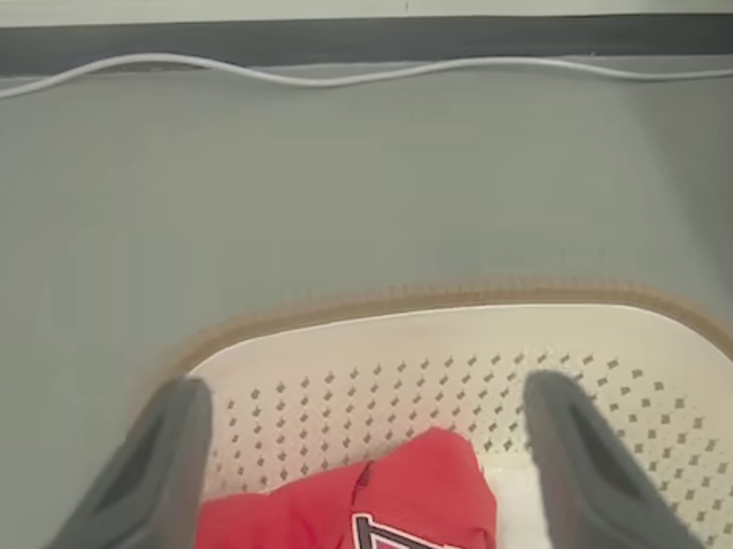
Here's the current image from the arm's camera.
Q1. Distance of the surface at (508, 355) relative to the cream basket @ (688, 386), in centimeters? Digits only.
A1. 9.3

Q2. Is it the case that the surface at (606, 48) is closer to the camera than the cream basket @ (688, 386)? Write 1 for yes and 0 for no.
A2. 0

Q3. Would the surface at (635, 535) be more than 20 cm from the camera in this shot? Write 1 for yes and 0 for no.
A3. 0

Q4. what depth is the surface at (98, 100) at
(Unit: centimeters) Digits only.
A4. 67.8

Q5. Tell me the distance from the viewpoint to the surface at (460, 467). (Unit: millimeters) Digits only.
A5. 435

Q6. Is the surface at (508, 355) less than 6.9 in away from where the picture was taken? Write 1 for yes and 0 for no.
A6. 0

